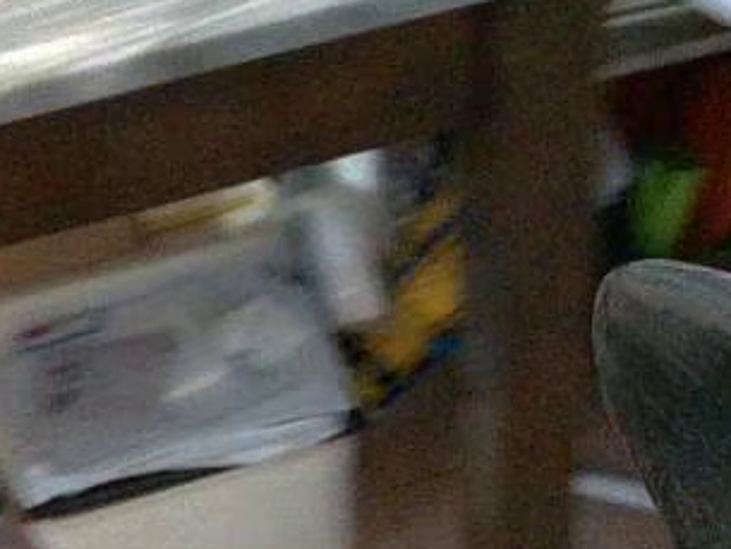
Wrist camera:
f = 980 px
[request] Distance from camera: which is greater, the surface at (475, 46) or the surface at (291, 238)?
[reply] the surface at (291, 238)
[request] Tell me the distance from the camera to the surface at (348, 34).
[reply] 41 centimeters
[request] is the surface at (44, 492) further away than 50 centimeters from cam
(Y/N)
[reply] Y
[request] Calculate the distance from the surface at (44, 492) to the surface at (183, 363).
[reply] 17 centimeters
